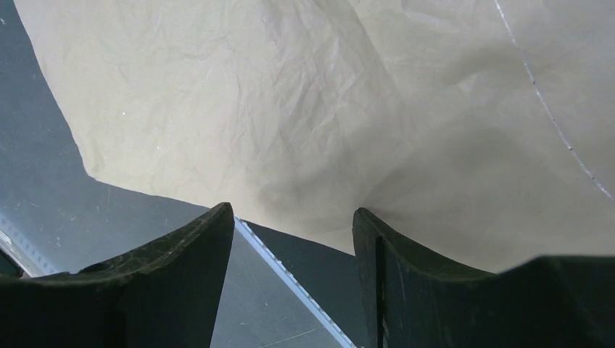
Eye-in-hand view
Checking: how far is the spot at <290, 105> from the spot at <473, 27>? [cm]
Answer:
7.5 cm
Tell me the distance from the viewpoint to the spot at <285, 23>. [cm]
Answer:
12.7 cm
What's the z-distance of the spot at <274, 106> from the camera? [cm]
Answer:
14.3 cm
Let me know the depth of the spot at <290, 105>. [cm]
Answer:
14.1 cm
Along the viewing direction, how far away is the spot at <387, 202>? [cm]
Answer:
14.2 cm
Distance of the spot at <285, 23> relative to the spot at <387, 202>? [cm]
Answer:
8.9 cm
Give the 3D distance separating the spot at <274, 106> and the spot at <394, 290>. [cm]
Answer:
9.7 cm
